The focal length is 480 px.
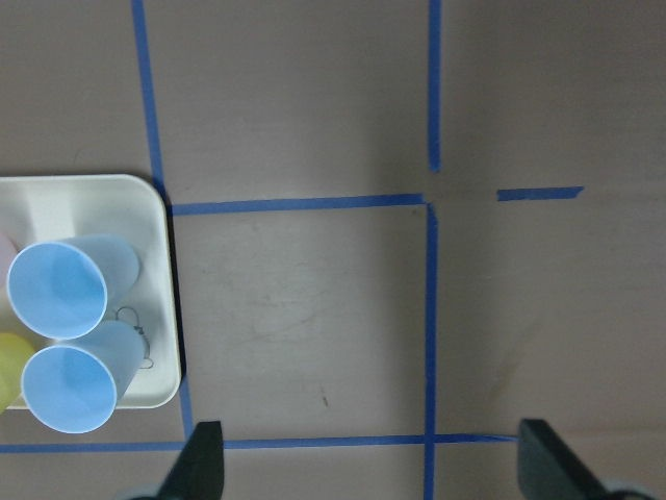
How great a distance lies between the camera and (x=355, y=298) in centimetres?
44.5

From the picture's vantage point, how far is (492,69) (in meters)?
0.396

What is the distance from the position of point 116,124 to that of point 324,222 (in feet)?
0.647

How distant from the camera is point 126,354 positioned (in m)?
0.413

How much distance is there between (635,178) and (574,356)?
171 millimetres

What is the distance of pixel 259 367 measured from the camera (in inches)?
18.25

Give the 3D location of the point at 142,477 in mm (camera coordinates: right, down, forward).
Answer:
(-202, 235, 496)

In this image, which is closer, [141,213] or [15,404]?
[141,213]

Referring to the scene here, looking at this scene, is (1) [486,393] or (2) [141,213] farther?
(1) [486,393]

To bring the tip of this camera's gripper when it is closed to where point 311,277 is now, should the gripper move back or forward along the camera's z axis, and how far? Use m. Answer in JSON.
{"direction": "forward", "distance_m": 0.281}

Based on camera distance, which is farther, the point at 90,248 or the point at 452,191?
the point at 452,191

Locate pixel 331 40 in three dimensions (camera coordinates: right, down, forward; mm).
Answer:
(-5, -171, 393)

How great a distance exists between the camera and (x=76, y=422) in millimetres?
393

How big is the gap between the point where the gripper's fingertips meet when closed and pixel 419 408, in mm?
332

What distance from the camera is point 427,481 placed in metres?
0.490

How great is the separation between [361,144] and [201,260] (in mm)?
179

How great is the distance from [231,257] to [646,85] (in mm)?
383

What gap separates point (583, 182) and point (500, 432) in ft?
0.825

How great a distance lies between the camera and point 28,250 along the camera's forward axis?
359mm

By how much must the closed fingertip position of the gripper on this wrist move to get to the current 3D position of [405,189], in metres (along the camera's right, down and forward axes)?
(0.047, -0.111, 0.260)

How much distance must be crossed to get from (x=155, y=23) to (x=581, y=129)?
36.4 centimetres

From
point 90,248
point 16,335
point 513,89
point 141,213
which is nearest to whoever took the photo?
point 90,248

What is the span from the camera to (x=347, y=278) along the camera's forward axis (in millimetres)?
441

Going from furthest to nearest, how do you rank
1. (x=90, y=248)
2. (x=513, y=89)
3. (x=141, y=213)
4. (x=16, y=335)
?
(x=16, y=335) > (x=141, y=213) > (x=513, y=89) > (x=90, y=248)

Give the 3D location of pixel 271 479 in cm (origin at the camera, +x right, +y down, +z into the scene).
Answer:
(-6.8, 23.6, 49.3)

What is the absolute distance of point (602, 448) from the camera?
1.565 feet

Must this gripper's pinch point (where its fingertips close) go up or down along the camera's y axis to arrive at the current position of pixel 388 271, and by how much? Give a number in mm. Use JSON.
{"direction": "up", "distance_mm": 39}
